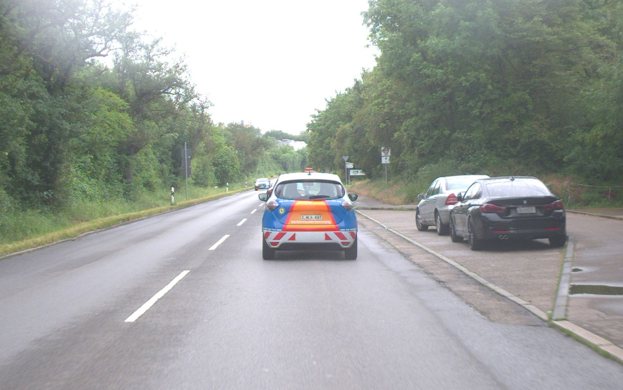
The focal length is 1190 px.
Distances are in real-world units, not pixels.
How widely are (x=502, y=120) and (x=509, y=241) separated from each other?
3086 centimetres

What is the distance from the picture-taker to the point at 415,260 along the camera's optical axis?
21660mm

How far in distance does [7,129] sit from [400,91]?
36.4 metres

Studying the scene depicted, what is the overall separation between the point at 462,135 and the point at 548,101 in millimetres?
4478

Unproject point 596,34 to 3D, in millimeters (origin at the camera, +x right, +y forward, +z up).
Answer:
(12464, 52313, 6993)

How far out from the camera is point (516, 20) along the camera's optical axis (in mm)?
54849

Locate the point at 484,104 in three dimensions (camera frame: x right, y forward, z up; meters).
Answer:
(7.55, 52.12, 3.91)

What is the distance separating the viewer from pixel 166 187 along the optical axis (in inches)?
3056

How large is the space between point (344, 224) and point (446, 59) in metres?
33.1

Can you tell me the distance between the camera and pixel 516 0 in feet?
168

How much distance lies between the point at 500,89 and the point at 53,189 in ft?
66.5

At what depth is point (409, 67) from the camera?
5435 centimetres

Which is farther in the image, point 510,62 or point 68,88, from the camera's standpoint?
point 510,62

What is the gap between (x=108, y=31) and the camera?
44168mm

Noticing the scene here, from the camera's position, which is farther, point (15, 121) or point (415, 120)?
point (415, 120)

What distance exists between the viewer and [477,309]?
46.1 ft

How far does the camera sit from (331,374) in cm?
927

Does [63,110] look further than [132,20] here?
No

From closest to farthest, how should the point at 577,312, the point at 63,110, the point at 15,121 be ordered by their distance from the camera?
the point at 577,312 < the point at 15,121 < the point at 63,110

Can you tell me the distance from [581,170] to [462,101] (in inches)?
303

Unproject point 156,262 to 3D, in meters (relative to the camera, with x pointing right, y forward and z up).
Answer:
(-2.82, 21.78, -1.21)

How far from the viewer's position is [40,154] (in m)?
42.0

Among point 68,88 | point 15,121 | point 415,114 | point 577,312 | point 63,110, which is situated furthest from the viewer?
point 415,114
